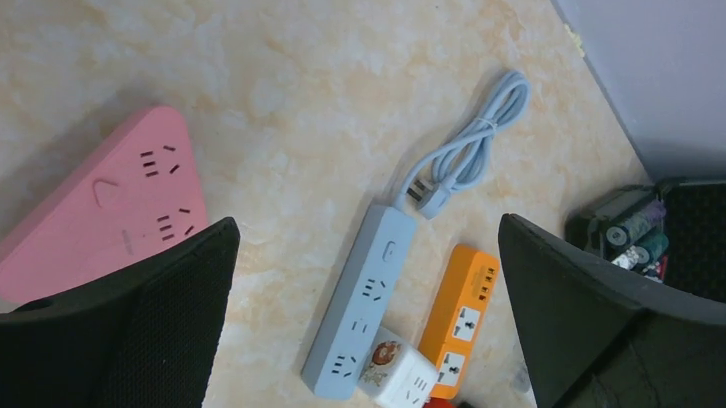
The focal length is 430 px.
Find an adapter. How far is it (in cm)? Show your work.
Pixel: (465, 292)
Edge pixels: (430, 314), (478, 330)
Size in pixels = sqrt((478 - 430)^2 + (330 - 314)^2) = 51 px
True size ≈ 5.6 cm
Depth = focal length * true size / size in pixels = 430 * 5.6 / 51 = 47.2 cm
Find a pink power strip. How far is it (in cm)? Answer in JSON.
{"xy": [124, 210], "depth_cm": 25.5}
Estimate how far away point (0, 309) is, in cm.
25.4
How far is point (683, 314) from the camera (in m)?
0.065
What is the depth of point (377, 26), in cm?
40.1
